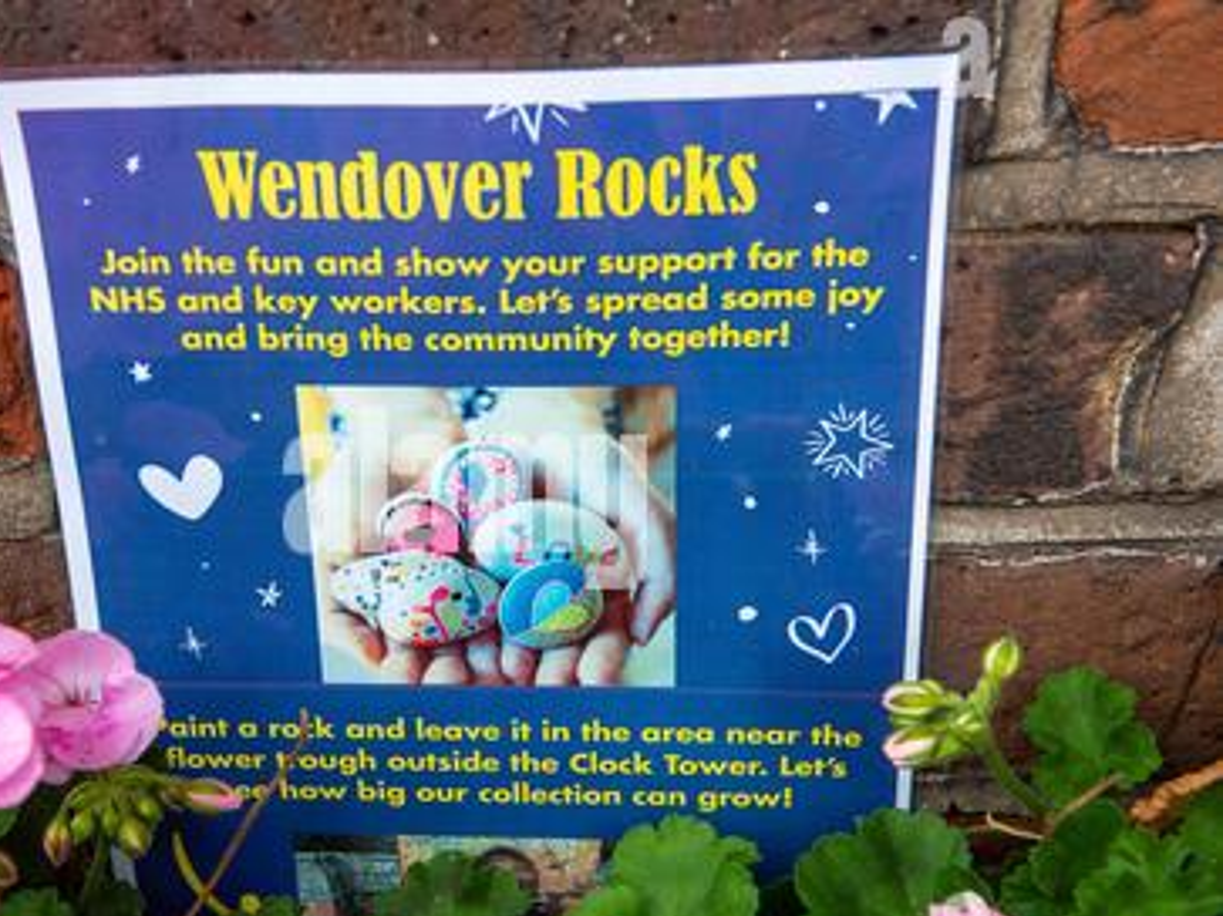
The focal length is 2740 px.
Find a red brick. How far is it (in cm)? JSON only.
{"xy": [1049, 355], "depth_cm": 63.5}
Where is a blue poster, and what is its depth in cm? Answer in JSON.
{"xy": [493, 446], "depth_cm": 65.1}
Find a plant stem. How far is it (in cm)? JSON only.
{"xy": [240, 833], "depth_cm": 69.1}
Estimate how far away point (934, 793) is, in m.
0.695
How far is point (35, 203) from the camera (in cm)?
63.2
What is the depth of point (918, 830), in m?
0.653
